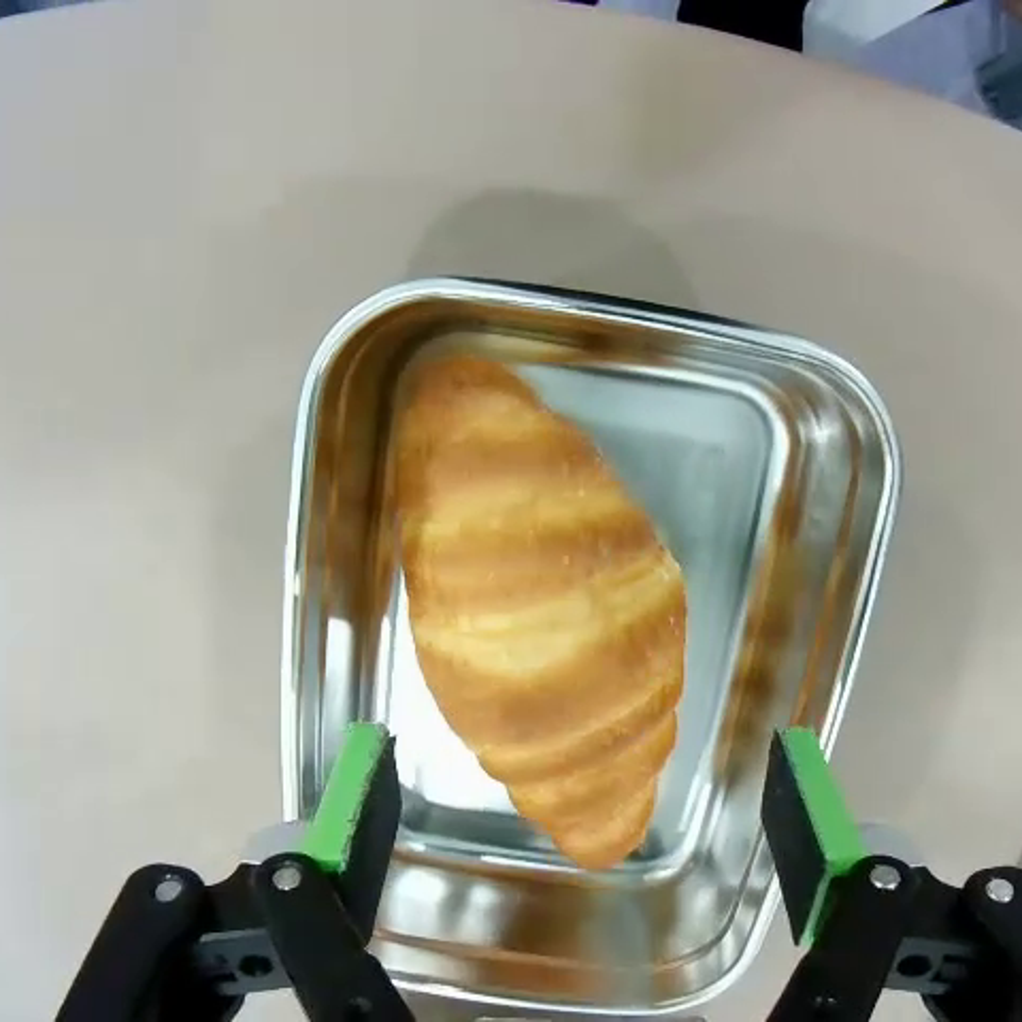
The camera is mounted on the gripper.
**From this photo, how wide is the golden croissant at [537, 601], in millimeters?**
68 mm

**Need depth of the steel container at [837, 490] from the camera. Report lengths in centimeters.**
17.7 cm

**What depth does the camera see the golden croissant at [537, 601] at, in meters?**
0.170 m

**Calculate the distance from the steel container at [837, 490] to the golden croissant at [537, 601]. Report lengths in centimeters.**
7.5 cm

